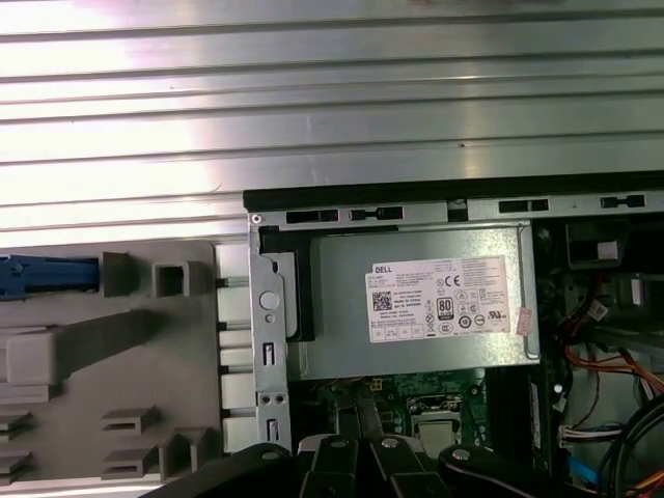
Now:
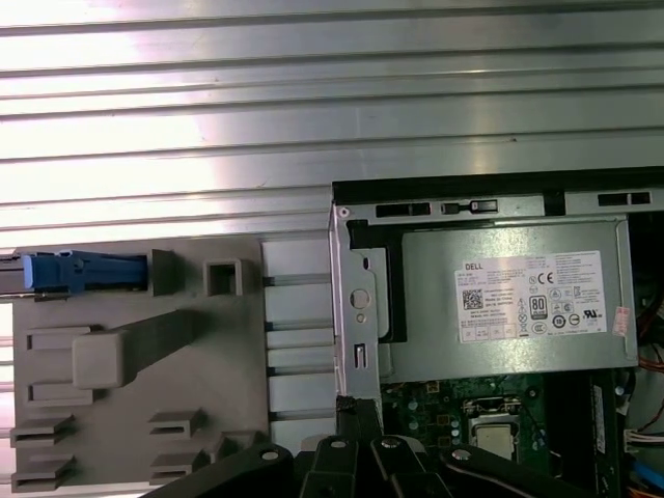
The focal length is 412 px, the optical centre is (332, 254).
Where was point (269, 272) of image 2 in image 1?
[222, 273]
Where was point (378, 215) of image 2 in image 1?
[288, 221]
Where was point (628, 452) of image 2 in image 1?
[563, 448]
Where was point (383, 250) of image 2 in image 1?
[291, 254]
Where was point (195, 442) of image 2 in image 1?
[147, 438]
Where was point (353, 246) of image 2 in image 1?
[262, 251]
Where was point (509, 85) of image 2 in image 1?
[457, 92]
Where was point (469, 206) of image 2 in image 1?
[375, 213]
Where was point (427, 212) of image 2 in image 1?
[335, 218]
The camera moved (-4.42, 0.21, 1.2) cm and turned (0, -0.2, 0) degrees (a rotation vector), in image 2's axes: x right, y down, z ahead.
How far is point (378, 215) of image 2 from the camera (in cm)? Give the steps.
In image 1: (288, 221)
Lens distortion: small
Corrected for the turn = (288, 221) rotated by (0, 0.2, 0) degrees = (289, 221)
Shift in x = 289 - 378 = -89 px
Pixels from centre = 289 - 332 = -43 px
Depth = (focal length · move right - pixels from centre · move ahead) / shift = (412 · (-4.42) - (-43) · 1.2) / (-89) = (-1821.04 - (-51.6)) / (-89) = -1769.44 / (-89) = 19.9 cm
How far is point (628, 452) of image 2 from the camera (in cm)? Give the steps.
In image 1: (563, 448)
Lens distortion: small
Corrected for the turn = (563, 448) rotated by (0, 0.2, 0) degrees = (565, 448)
Shift in x = 565 - 628 = -63 px
Pixels from centre = 565 - 332 = 233 px
Depth = (focal length · move right - pixels from centre · move ahead) / shift = (412 · (-4.42) - 233 · 1.2) / (-63) = (-1821.04 - 279.6) / (-63) = -2100.64 / (-63) = 33.3 cm
